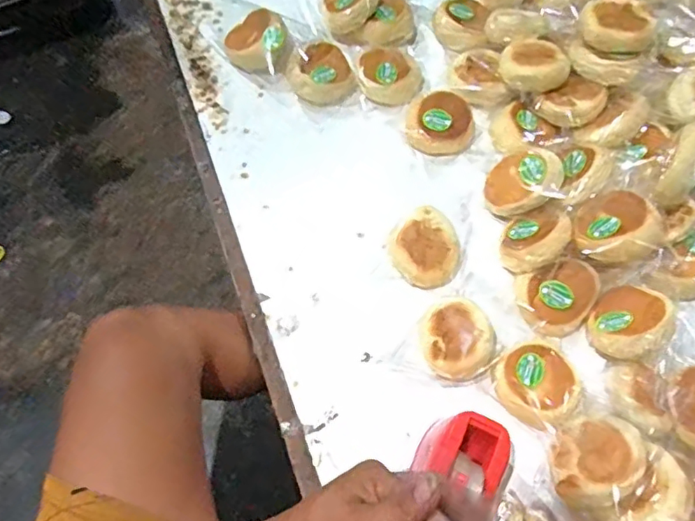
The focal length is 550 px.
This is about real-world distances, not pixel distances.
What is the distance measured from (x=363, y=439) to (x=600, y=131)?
0.52 metres

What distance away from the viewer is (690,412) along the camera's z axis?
56.2cm

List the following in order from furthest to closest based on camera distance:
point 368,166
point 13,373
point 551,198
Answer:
point 13,373, point 368,166, point 551,198

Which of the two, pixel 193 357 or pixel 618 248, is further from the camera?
pixel 618 248

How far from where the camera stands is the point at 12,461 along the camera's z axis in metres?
0.88

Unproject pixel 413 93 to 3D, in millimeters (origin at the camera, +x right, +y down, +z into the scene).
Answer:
(96, -243, 806)

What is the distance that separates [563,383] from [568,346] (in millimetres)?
68

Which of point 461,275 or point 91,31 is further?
point 91,31

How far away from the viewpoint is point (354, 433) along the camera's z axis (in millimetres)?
611

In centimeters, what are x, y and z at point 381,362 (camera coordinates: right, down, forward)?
(4.0, 11.9, 64.7)

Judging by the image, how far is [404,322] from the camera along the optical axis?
26.31 inches

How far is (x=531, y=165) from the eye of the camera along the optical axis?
68.5cm

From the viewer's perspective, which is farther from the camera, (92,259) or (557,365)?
(92,259)

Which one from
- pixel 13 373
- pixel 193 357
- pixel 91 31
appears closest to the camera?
pixel 193 357

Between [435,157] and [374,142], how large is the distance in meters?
0.09

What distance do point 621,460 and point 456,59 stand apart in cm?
58.1

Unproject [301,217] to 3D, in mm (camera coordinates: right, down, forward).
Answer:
(-60, -57, 730)

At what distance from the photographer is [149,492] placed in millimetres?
472

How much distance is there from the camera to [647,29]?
0.74 meters

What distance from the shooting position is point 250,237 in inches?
27.52

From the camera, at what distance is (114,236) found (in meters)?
1.01

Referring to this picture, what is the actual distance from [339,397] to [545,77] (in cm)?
50.5

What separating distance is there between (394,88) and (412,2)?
19.3 centimetres
